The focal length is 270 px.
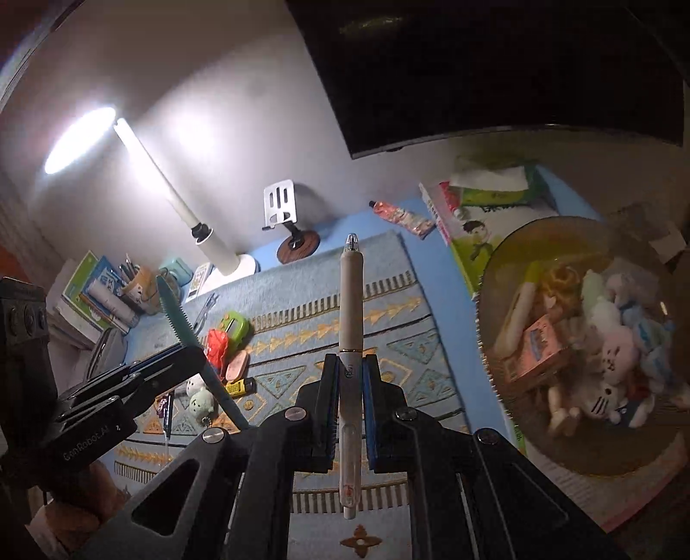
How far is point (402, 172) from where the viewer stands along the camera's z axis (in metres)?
0.455

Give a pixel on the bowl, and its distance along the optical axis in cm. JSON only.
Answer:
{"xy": [539, 241], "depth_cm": 22.7}

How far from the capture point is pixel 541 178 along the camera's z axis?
34.0 centimetres

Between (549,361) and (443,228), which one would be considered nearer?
(549,361)

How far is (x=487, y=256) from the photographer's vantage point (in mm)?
328

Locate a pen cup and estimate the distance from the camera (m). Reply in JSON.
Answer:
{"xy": [138, 284], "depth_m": 0.518}

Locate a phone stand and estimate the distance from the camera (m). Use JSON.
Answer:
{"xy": [298, 246], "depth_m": 0.503}

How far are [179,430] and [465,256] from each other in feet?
1.733

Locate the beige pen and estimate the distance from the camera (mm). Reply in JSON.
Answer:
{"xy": [352, 302], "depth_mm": 132}

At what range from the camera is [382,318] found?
353mm

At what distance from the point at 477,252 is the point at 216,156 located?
47.0 centimetres

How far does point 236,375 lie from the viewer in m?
0.355

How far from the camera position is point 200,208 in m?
0.476

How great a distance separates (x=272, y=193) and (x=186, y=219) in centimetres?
17.6

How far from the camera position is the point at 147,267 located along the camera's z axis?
57.8 cm

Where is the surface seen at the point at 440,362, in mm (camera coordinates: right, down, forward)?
(104, 79, 289)

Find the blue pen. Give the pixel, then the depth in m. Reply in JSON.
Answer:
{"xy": [167, 416], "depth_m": 0.360}

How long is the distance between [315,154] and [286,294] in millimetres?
253

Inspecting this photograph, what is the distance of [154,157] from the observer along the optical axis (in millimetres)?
365

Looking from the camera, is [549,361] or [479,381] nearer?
[549,361]

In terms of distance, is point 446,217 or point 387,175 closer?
point 446,217

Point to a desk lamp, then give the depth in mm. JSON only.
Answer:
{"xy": [216, 250], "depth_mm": 475}

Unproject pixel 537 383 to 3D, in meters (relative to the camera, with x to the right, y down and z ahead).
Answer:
(0.146, 0.070, 0.162)
